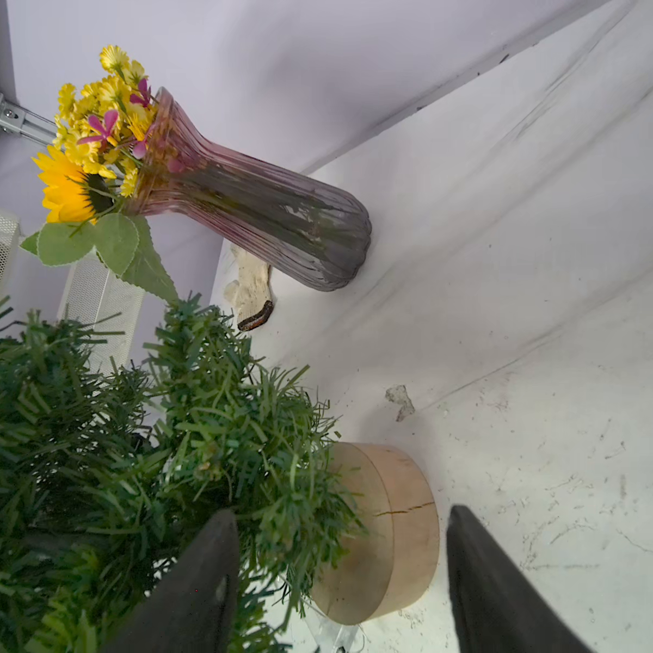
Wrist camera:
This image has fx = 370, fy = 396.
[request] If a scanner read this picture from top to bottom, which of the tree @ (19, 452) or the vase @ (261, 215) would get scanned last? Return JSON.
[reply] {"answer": "the tree"}
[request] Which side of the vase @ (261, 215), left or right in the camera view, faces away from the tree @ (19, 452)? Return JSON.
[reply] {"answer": "right"}
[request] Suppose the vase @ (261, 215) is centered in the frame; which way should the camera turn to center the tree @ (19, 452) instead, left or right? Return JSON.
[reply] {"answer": "left"}
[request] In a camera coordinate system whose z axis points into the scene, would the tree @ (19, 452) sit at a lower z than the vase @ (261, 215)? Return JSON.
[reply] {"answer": "yes"}
